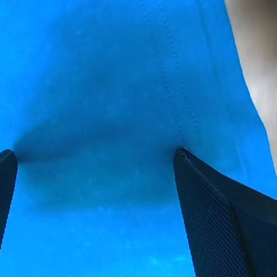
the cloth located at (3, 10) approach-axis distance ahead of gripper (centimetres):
3.6
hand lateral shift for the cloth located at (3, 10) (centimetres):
left by 3.5
